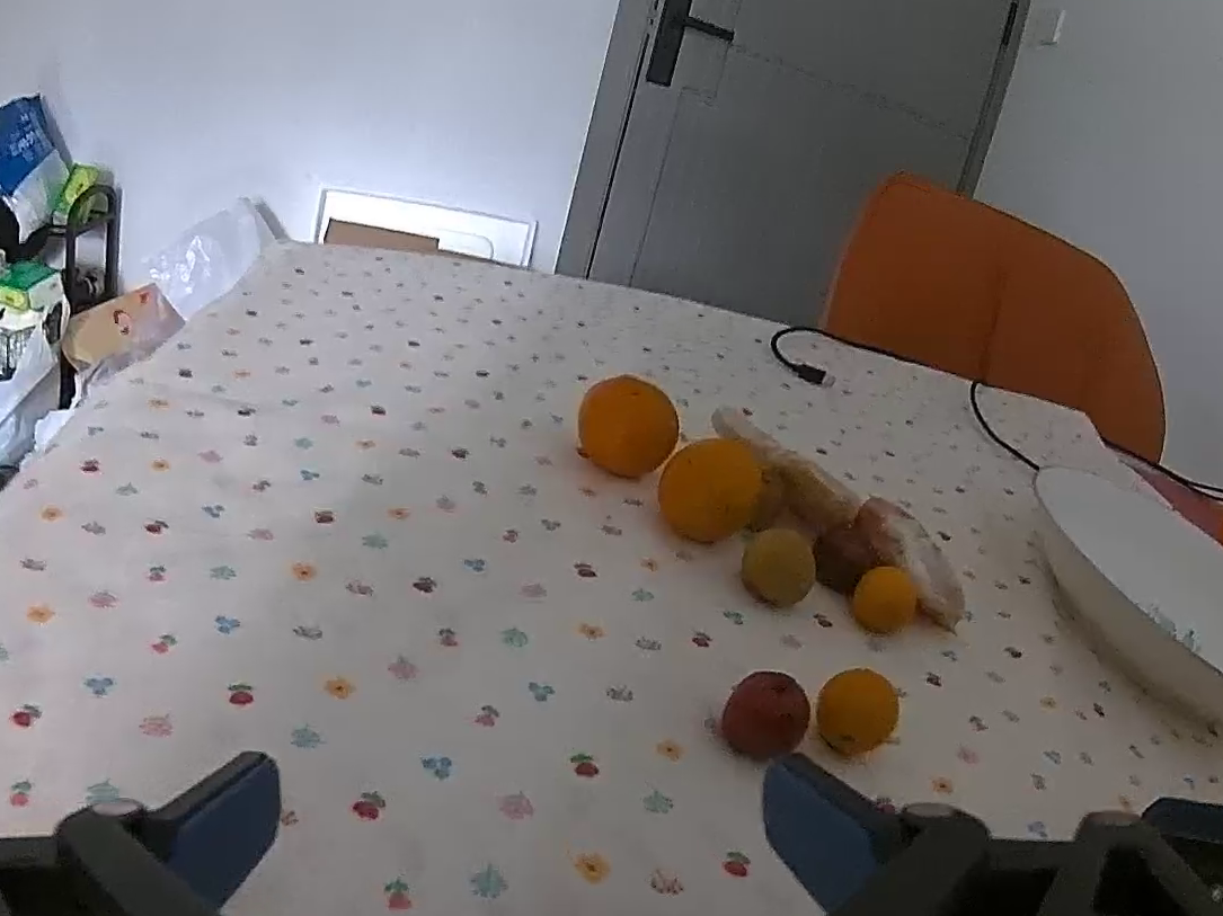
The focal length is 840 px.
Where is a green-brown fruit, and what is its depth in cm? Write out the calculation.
Pixel: (781, 561)
Edges: (778, 528), (778, 606)
Span in pixels = 606 − 528 = 78 px
Physical span ≈ 2.8 cm
Distance from the camera = focal length × physical span / span in pixels = 840 × 2.8 / 78 = 30.2 cm
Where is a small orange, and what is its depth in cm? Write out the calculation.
Pixel: (625, 414)
Edges: (605, 470), (649, 382)
Span in pixels = √((649 − 605)² + (470 − 382)²) = 98 px
Physical span ≈ 4.2 cm
Distance from the camera = focal length × physical span / span in pixels = 840 × 4.2 / 98 = 36.0 cm
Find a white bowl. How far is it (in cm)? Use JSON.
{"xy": [1182, 612], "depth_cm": 37.0}
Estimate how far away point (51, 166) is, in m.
1.419
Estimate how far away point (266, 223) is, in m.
1.655
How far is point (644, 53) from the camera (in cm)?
147.8
